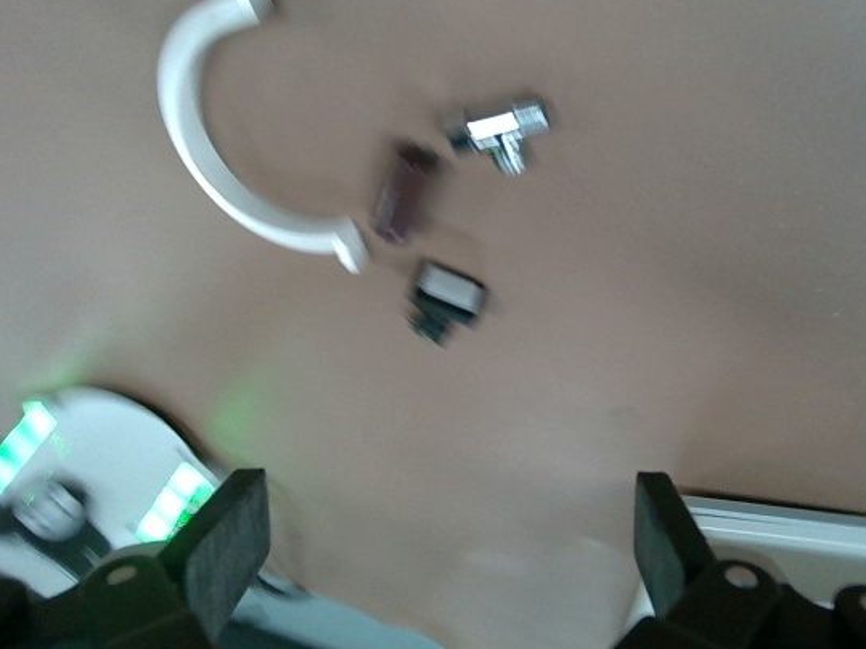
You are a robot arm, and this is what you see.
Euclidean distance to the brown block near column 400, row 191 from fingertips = 25 cm
